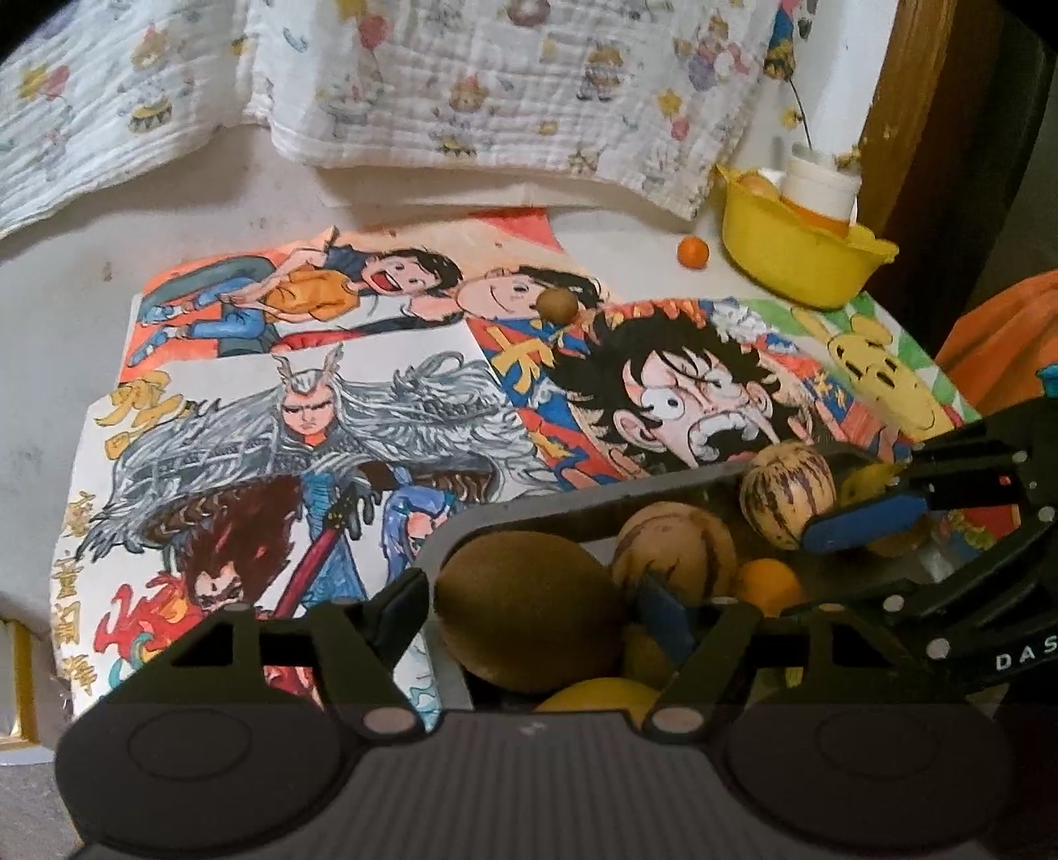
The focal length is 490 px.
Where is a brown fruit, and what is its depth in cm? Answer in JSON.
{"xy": [530, 613], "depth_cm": 14.4}
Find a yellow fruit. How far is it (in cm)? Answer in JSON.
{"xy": [600, 694], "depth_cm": 13.0}
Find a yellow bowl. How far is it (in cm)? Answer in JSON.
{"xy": [806, 264], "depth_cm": 40.6}
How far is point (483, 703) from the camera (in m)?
0.158
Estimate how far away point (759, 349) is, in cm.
37.5
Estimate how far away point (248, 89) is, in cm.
23.8
